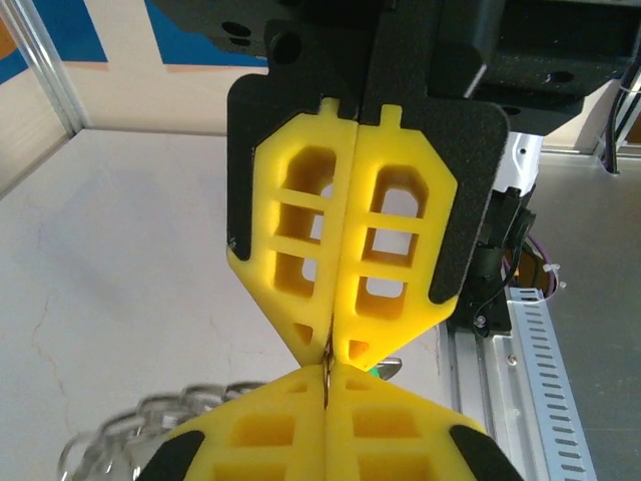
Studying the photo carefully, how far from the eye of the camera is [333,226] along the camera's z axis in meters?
0.079

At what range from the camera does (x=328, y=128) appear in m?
0.073

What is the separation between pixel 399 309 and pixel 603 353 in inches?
17.85

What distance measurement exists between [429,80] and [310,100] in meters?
0.021

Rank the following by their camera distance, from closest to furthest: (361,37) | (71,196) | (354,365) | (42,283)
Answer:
(361,37) → (354,365) → (42,283) → (71,196)

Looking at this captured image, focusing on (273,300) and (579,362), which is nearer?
(273,300)

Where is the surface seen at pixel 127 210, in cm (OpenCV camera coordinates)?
(-30.7, -4.6, 62.2)

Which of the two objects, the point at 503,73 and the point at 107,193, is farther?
the point at 107,193

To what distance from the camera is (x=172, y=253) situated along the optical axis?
55.1 centimetres

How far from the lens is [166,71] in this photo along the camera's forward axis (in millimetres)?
730

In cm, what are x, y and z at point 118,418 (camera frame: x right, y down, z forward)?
(-19.8, 17.4, 38.1)

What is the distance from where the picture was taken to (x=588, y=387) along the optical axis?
0.394 meters

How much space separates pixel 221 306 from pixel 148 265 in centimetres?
13.5

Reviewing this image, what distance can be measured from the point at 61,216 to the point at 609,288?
0.784 m

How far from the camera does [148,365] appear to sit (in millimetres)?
432

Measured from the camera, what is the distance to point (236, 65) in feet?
2.291

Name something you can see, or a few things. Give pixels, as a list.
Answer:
- green key [376, 370]

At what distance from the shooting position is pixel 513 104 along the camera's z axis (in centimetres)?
10.0
